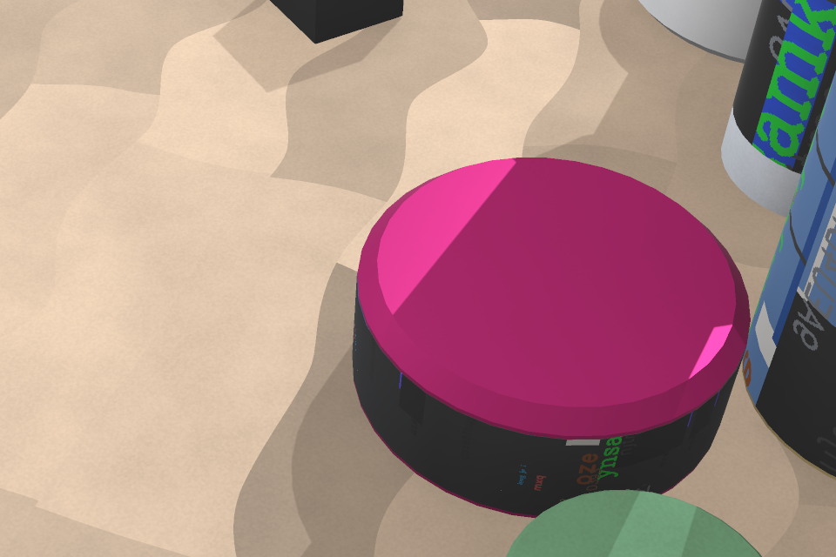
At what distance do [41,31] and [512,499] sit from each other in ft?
0.698

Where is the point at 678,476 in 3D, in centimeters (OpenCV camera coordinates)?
(5.5, 4.2, 30.2)

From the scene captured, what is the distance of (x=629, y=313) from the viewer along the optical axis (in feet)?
0.974

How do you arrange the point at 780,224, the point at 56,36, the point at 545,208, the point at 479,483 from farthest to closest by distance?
the point at 56,36 > the point at 780,224 > the point at 545,208 > the point at 479,483

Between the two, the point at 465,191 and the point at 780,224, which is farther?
the point at 780,224

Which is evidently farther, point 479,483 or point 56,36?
point 56,36

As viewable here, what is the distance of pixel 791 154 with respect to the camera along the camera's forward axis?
1.199ft

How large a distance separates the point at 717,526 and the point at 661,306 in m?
0.052

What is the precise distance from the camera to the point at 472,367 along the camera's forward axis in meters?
0.283

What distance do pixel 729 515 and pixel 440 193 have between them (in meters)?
0.095

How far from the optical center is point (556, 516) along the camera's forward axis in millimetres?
265

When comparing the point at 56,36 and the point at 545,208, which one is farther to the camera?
the point at 56,36

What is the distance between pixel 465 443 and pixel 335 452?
3.7 centimetres

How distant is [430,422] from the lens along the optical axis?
0.288 meters

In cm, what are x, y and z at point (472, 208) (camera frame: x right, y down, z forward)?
(1.2, -1.6, 31.8)

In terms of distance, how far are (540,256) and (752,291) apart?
0.075 metres

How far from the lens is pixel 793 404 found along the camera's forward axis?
1.007 ft

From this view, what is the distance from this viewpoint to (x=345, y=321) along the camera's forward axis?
1.110ft

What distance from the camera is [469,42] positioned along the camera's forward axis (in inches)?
16.78

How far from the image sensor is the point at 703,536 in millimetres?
265

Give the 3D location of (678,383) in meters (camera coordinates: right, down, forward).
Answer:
(0.052, 0.021, 0.284)

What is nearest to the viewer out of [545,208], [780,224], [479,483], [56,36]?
[479,483]

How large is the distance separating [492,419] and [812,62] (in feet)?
0.439
